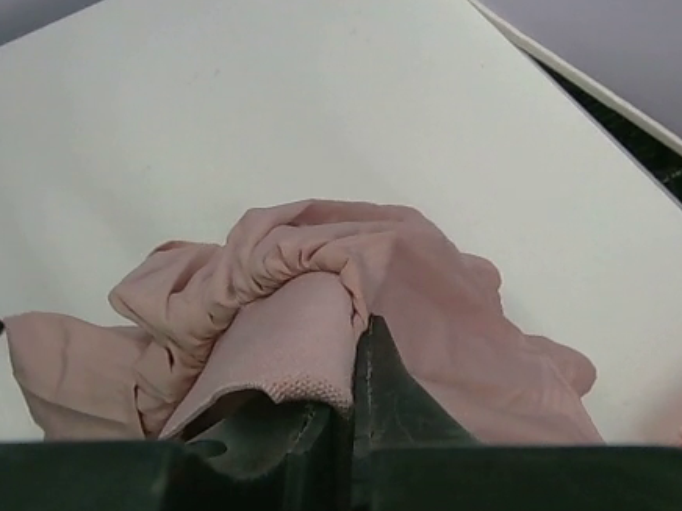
[request] Determine the additional camera distance of the spot at <158, 121> over the spot at <632, 413>.
[reply] Around 3.6 inches
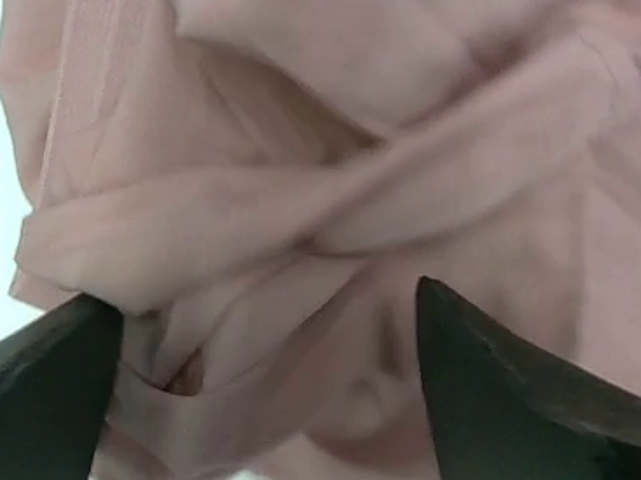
[request] Determine the additional camera distance of the spot at <14, 238> over the spot at <432, 309>.
[reply] Around 2.5 inches
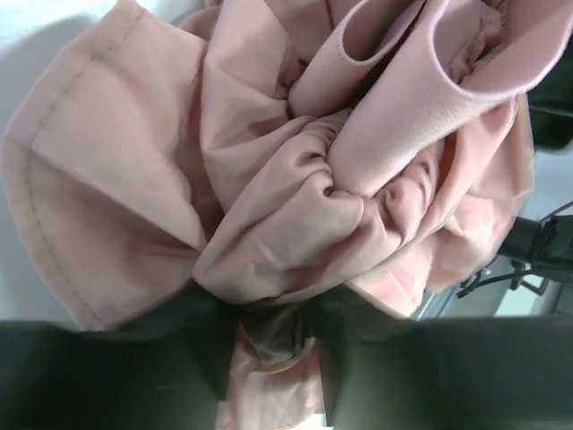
[request] Determine the additional camera distance of the spot at <280, 124> over the spot at <20, 47>.
[reply] Around 1.2 inches
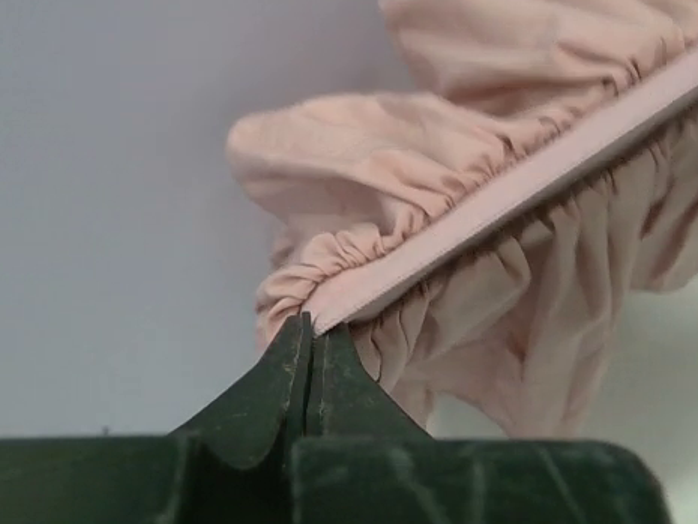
[request] Determine the additional camera distance of the spot at <242, 255> over the spot at <213, 128>.
[reply] Around 2.4 inches
